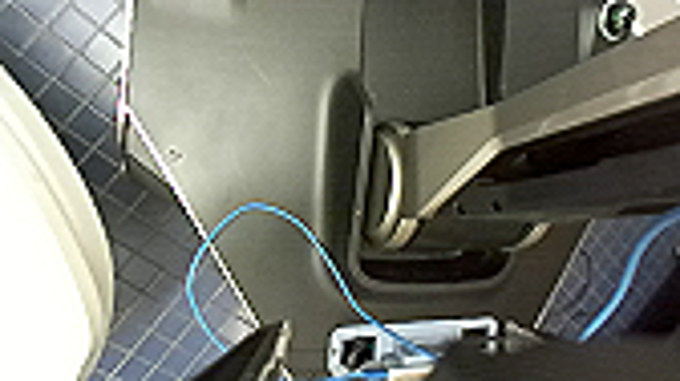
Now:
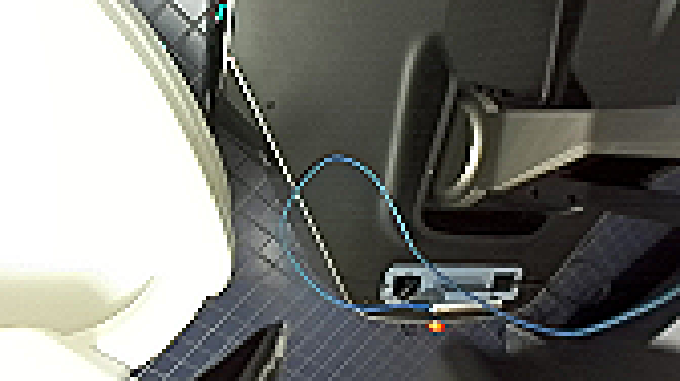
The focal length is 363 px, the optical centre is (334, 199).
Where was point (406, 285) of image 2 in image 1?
[355, 349]
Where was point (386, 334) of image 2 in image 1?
out of view
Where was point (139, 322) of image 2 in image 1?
out of view
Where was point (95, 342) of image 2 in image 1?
out of view
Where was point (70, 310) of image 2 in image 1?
out of view
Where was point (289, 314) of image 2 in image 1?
out of view
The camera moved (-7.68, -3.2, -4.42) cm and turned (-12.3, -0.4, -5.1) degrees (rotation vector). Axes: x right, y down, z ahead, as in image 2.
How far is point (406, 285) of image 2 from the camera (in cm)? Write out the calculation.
Match in image 1: (355, 349)
Lens distortion: small
With the camera's turn undone = (355, 349) rotated by (12.3, 0.4, 5.1) degrees = (347, 265)
Shift in x = 347 - 406 = -59 px
Pixels from centre = 347 - 334 = 13 px
Depth = (focal length * move right - pixels from centre * move ahead) / shift = (363 * (-7.68) - 13 * (-4.42)) / (-59) = (-2787.84 - (-57.46)) / (-59) = -2730.38 / (-59) = 46.3 cm
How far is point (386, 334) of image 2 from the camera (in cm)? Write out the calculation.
Match in image 1: out of view, so can't triangulate
Estimated depth: about 96.6 cm
